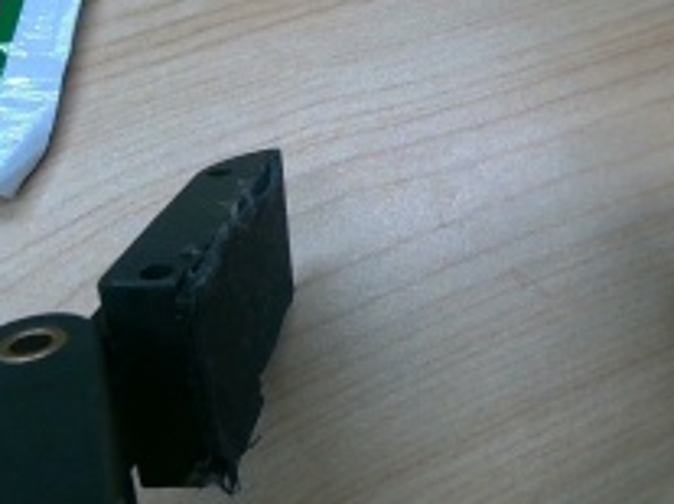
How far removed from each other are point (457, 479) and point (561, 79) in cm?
6.8

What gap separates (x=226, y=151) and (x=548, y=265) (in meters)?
0.055

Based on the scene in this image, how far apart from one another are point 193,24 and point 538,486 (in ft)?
0.321

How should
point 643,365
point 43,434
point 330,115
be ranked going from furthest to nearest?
point 330,115
point 643,365
point 43,434

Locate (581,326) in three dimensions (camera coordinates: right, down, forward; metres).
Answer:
(0.036, 0.011, 0.100)

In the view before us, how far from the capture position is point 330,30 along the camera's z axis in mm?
127

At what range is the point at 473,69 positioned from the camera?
0.393 ft

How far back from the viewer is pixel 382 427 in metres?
0.098

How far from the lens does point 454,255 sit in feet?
0.348

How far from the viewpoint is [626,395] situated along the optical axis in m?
0.095

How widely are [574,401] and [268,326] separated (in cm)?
4.3

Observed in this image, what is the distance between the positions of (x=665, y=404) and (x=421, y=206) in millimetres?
46

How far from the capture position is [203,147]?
0.120m

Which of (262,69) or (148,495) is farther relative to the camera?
(262,69)

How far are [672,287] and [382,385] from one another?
46 mm

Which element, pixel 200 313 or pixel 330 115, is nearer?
pixel 200 313

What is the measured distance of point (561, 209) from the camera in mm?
107

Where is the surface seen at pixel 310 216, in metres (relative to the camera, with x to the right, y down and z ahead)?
(-0.004, -0.006, 0.112)

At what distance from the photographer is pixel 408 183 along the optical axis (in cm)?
11.2

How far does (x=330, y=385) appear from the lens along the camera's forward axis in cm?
10.1

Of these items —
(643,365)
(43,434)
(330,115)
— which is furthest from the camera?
(330,115)

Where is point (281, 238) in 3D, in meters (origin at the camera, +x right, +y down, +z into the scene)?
(-0.007, -0.002, 0.095)
